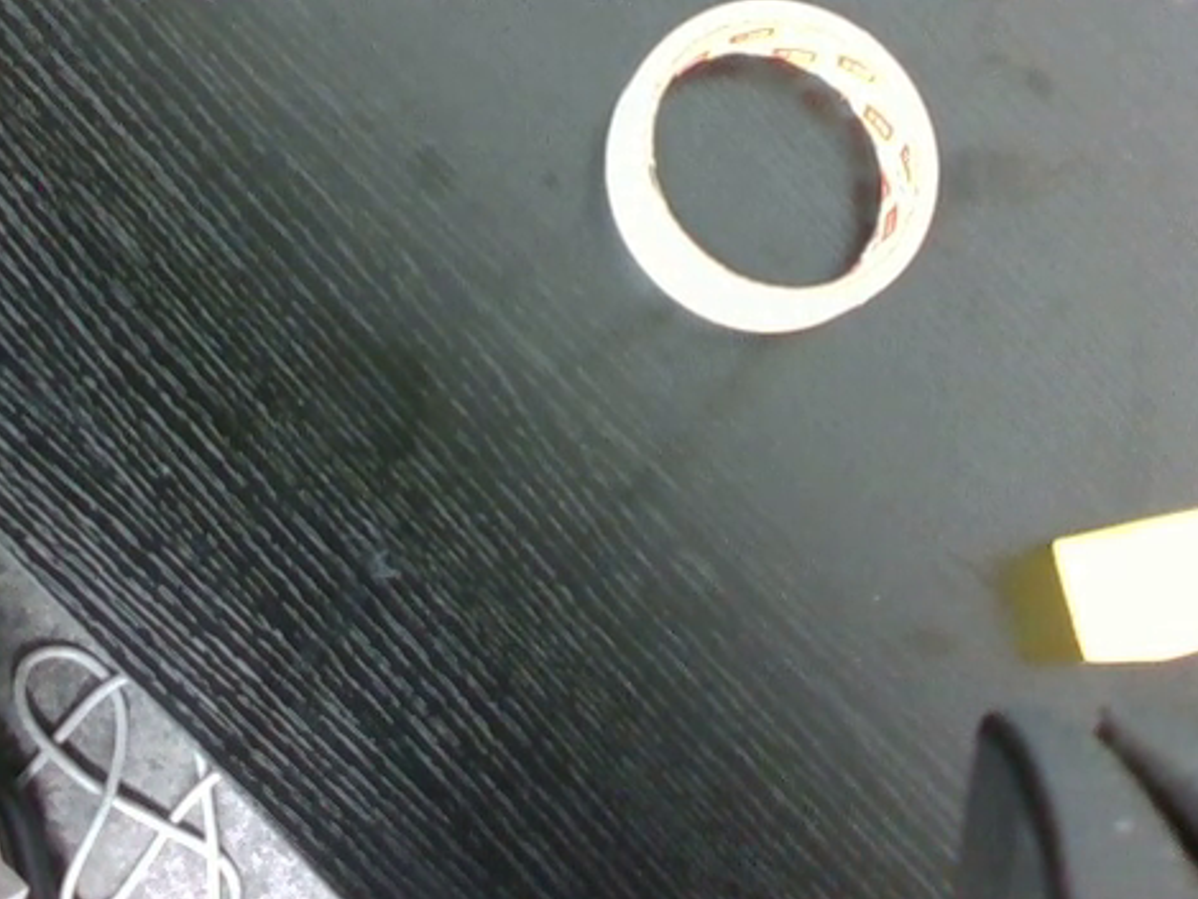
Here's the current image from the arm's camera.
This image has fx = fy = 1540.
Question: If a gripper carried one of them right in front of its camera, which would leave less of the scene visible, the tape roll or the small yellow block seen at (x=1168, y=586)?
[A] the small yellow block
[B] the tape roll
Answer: B

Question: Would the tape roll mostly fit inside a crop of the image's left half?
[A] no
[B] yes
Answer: A

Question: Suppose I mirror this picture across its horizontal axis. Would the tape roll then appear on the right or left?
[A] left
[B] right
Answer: B

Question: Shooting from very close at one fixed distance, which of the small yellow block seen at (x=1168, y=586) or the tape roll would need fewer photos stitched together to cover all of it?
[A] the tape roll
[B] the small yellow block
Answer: B

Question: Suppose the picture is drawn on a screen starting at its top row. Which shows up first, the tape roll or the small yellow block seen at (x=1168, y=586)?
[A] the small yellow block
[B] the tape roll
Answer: B

